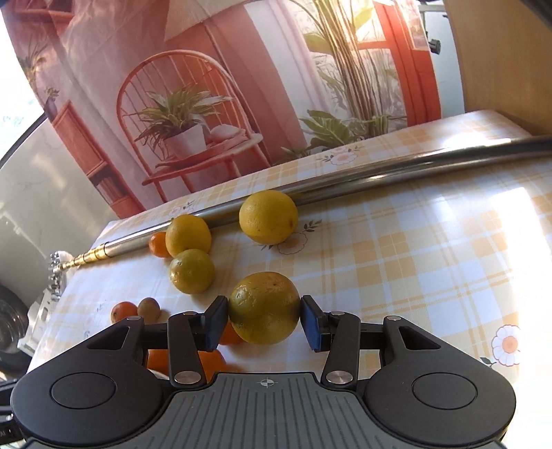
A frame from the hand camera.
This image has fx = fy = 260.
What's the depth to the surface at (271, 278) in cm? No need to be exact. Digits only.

14

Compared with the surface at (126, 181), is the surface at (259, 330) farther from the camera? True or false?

false

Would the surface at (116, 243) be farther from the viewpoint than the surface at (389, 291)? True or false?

true

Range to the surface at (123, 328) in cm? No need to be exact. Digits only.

8

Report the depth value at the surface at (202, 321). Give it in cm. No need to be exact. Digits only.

10

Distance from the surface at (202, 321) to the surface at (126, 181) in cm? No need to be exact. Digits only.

91

